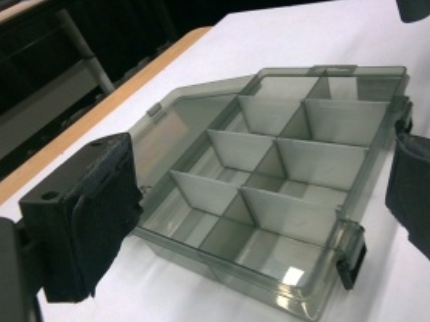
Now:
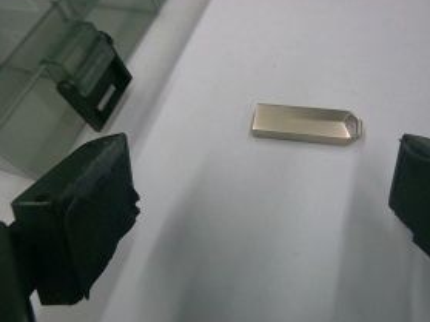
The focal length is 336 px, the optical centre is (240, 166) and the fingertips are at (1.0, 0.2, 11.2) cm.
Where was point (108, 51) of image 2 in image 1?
[362, 238]
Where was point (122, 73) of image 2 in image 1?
[364, 249]
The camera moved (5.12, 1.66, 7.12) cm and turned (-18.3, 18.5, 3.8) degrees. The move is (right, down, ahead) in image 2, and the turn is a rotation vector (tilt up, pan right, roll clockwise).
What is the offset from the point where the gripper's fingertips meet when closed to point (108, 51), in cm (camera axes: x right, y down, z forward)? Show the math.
In image 1: (362, 238)
Lens distortion: small
With the camera's turn undone = (362, 238) rotated by (18.3, -18.5, -3.8) degrees = (248, 123)
Disparity in x = 248 − 108 = 140 px
Pixels from centre = 248 − 240 = 8 px
Depth = (focal length × move right − pixels from centre × move ahead) ÷ disparity = (336 × 5.12 − 8 × 7.12) ÷ 140 = (1720.32 − 56.96) ÷ 140 = 1663.36 ÷ 140 = 11.9 cm
Right of the camera = (x − centre x) × depth ÷ focal length = (108 − 240) × 11.9 ÷ 336 = -4.7 cm
Down from the camera = (y − centre y) × depth ÷ focal length = (51 − 166) × 11.9 ÷ 336 = -4.1 cm
From the fingertips = (right, down, depth) − fingertips = (-4.7, -4.1, 11.9) − (1.0, 0.2, 11.2) = (-5.7, -4.3, 0.7) cm
Between the fingers? no
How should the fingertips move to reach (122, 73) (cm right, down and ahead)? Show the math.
In image 1: (364, 249)
Lens distortion: small
With the camera's turn undone = (364, 249) rotated by (18.3, -18.5, -3.8) degrees = (249, 133)
Disparity in x = 249 − 122 = 127 px
Pixels from centre = 249 − 240 = 9 px
Depth = (focal length × move right − pixels from centre × move ahead) ÷ disparity = (336 × 5.12 − 9 × 7.12) ÷ 127 = (1720.32 − 64.08) ÷ 127 = 1656.24 ÷ 127 = 13.0 cm
Right of the camera = (x − centre x) × depth ÷ focal length = (122 − 240) × 13.0 ÷ 336 = -4.6 cm
Down from the camera = (y − centre y) × depth ÷ focal length = (73 − 166) × 13.0 ÷ 336 = -3.6 cm
From the fingertips = (right, down, depth) − fingertips = (-4.6, -3.6, 13.0) − (1.0, 0.2, 11.2) = (-5.6, -3.8, 1.8) cm
Between the fingers? no
